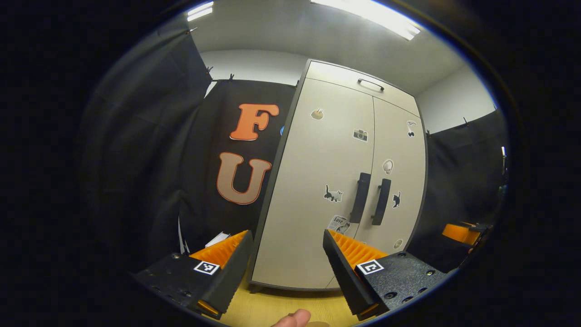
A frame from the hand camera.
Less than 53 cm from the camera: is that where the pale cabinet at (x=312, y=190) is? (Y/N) Y.
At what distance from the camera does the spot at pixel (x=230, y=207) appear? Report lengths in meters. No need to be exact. I'd estimate 0.78 m.
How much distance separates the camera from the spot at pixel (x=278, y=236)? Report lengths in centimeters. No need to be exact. Around 35 cm.
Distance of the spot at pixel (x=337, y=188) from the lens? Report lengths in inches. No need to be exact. Depth: 15 in.
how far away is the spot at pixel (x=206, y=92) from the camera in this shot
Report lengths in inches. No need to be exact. 34 in.
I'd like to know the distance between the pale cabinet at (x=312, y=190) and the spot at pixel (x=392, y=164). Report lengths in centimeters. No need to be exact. approx 29 cm
